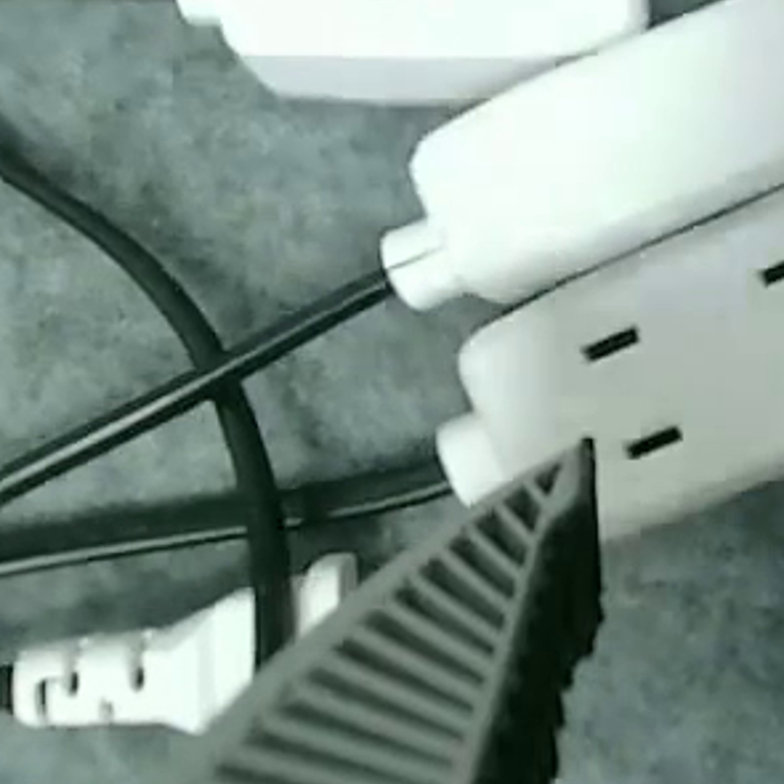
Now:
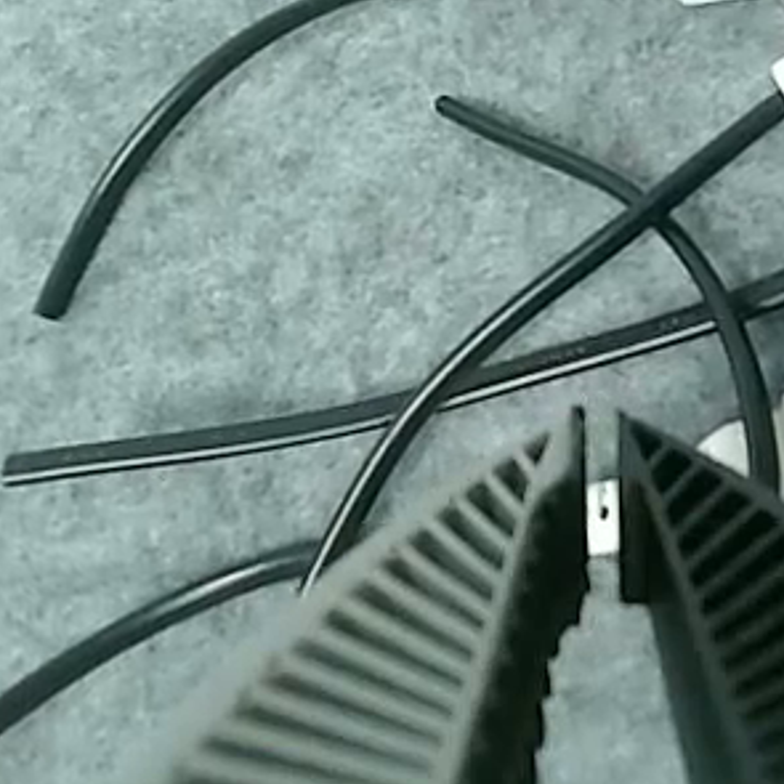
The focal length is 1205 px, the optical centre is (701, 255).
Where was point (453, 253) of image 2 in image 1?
out of view
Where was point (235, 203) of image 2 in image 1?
out of view
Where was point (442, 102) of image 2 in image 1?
out of view
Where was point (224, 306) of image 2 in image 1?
out of view
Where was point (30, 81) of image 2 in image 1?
out of view
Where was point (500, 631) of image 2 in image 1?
on the gripper
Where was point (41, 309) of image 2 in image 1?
out of view
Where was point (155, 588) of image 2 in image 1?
out of view
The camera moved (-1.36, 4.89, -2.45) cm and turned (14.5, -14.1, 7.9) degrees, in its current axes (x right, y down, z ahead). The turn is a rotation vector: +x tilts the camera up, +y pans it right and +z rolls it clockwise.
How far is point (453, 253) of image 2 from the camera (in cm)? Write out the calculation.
Match in image 1: out of view, so can't triangulate
Estimated depth ≈ 16.6 cm
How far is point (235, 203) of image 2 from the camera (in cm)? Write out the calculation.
Match in image 1: out of view, so can't triangulate
Estimated depth ≈ 17.6 cm
